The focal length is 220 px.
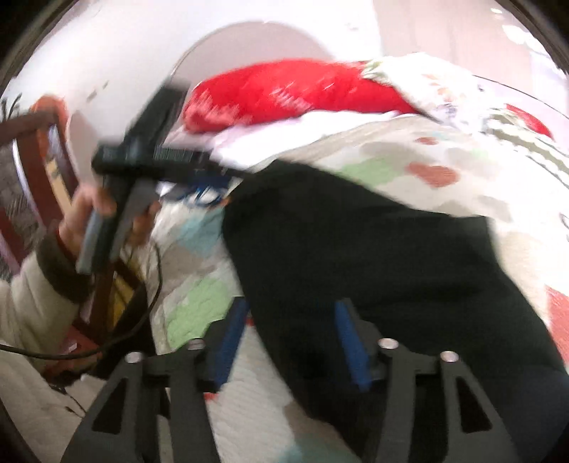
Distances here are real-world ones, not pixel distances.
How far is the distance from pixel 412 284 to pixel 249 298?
0.438 ft

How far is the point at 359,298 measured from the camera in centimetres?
15.2

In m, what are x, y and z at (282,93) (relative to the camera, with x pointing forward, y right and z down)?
(0.619, -0.024, -0.520)

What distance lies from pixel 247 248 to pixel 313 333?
0.115 meters

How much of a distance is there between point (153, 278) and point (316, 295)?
8.36 inches

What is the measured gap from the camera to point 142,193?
0.176 metres

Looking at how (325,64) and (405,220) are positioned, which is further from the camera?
(325,64)

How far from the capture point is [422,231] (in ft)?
0.560

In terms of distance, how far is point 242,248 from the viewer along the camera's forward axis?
22.5 cm

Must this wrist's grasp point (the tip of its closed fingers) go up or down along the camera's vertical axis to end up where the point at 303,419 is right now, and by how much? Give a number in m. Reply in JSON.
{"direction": "down", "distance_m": 0.077}

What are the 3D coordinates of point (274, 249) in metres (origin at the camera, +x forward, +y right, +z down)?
(0.208, -0.014, 0.004)

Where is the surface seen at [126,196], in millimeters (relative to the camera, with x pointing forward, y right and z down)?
(165, -159, -47)

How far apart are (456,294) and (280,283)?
0.144 meters

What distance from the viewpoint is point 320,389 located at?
0.377ft

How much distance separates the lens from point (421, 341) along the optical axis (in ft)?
0.383

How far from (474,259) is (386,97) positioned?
662 mm

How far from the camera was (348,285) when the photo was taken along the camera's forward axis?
16.1cm

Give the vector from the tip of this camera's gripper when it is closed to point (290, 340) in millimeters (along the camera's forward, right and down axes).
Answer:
(16, -1, 30)

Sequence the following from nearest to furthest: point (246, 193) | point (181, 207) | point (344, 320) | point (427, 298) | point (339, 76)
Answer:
1. point (344, 320)
2. point (427, 298)
3. point (246, 193)
4. point (181, 207)
5. point (339, 76)

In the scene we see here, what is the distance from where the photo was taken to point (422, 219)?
7.02 inches

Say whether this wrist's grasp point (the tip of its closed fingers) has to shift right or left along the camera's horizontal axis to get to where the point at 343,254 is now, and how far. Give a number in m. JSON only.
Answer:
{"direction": "right", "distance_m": 0.045}

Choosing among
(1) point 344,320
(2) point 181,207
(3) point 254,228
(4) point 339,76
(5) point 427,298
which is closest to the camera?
(1) point 344,320

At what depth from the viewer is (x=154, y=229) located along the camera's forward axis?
12.72 inches

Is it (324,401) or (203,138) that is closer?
(324,401)

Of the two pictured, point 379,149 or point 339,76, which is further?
point 339,76

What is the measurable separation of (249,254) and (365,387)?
172 millimetres

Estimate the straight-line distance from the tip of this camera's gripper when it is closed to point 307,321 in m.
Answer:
0.030
